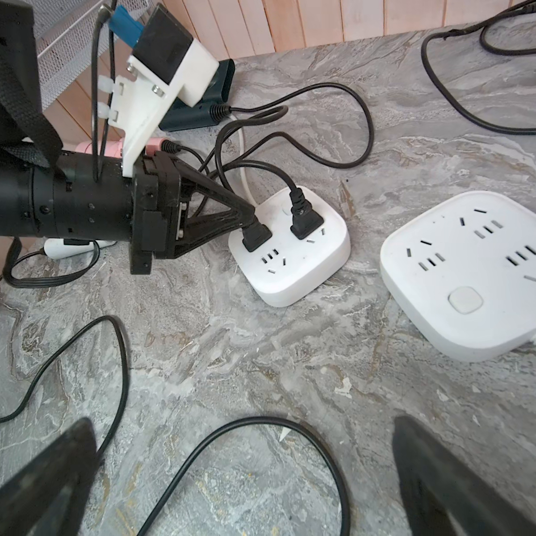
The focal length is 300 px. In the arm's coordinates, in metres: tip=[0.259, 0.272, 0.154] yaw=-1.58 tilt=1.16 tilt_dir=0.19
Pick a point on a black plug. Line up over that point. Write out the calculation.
Black plug: pixel (255, 238)
Spot straight below the gripper: (334, 473)
Error right in the image ≈ -0.037 m
Error up in the image ≈ 0.170 m
Image right, in the arm's axes = (cos(yaw), sin(yaw)) = (cos(-1.58), sin(-1.58)) = (-0.009, -1.000)
Image up, in the arm's axes = (-sin(yaw), cos(yaw)) = (1.000, -0.009)
Move = error right * image right + error up * image up = -0.037 * (-0.009, -1.000) + 0.170 * (1.000, -0.009) = (0.170, 0.035) m
Target = tip + move = (0.259, 0.272) + (0.170, 0.035) = (0.429, 0.307) m
Distance to move = sqrt(0.170^2 + 0.035^2) = 0.174 m
Already lined up (within 0.02 m)? 0.174 >= 0.02, so no
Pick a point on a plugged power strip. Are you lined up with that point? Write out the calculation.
Plugged power strip: pixel (292, 273)
Spot straight below the gripper: (334, 473)
Error right in the image ≈ -0.008 m
Error up in the image ≈ 0.133 m
Image right, in the arm's axes = (cos(yaw), sin(yaw)) = (cos(-1.58), sin(-1.58)) = (-0.009, -1.000)
Image up, in the arm's axes = (-sin(yaw), cos(yaw)) = (1.000, -0.009)
Move = error right * image right + error up * image up = -0.008 * (-0.009, -1.000) + 0.133 * (1.000, -0.009) = (0.133, 0.007) m
Target = tip + move = (0.259, 0.272) + (0.133, 0.007) = (0.392, 0.279) m
Distance to move = sqrt(0.133^2 + 0.007^2) = 0.133 m
Lined up (within 0.02 m)? 0.133 >= 0.02, so no
